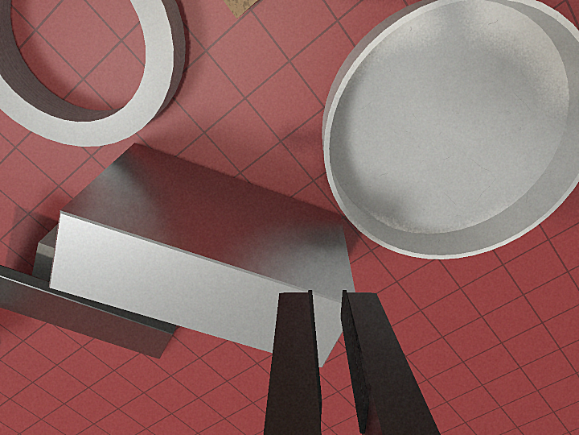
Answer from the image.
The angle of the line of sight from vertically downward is 27°.
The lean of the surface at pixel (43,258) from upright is 90°.
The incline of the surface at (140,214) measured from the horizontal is 90°.
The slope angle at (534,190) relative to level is 87°.
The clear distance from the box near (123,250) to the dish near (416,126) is 0.9 centimetres.
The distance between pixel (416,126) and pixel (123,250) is 16.3 centimetres.
